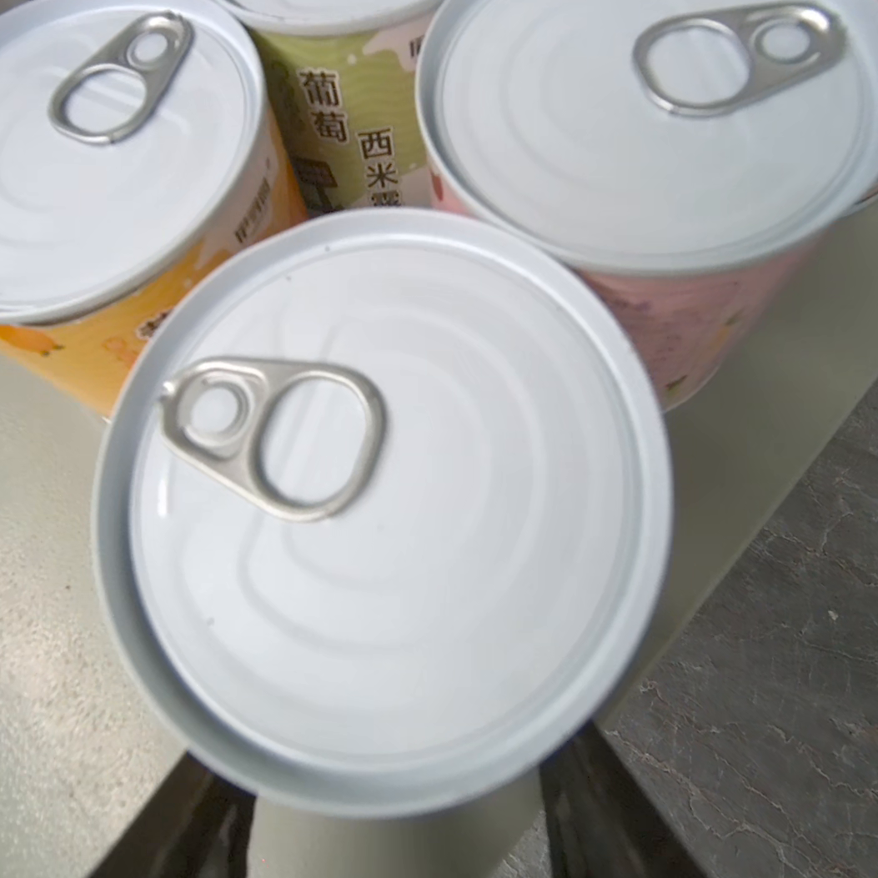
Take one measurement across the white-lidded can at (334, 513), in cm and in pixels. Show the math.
Real span ≈ 7.5 cm
Edges: (95, 513), (670, 513)
Span in the image = 670 - 95 = 575 px
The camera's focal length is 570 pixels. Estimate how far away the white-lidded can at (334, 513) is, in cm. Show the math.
Distance from the camera = focal length × real span / span in the image = 570 × 7.5 / 575 = 7.4 cm
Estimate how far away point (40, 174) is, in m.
0.104
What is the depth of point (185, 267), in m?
0.094
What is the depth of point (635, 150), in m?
0.091
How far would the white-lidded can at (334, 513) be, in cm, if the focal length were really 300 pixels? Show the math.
Distance from the camera = focal length × real span / span in the image = 300 × 7.5 / 575 = 3.9 cm
